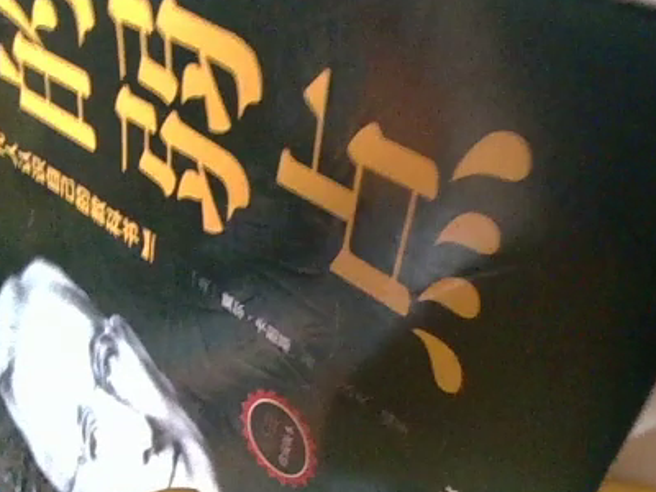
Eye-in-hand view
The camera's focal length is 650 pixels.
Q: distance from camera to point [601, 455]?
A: 8 cm.
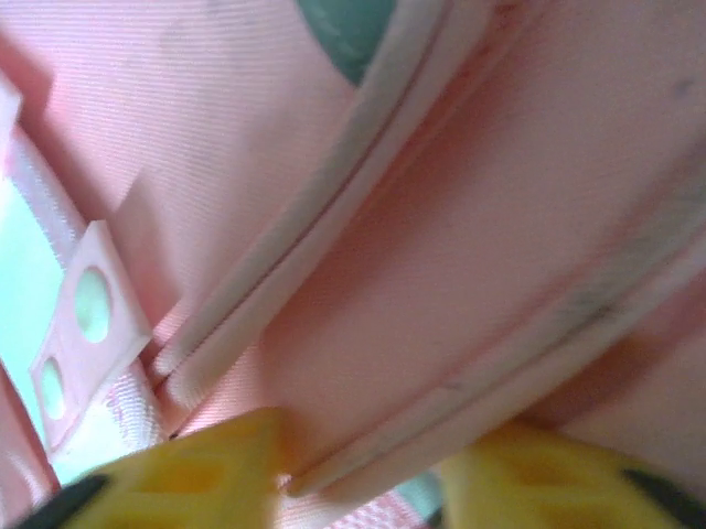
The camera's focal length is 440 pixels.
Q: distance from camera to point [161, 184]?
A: 10 cm.
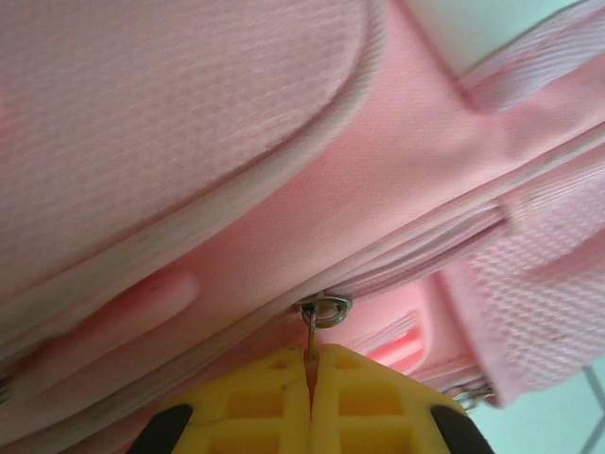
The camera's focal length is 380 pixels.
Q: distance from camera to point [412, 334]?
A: 11 cm.
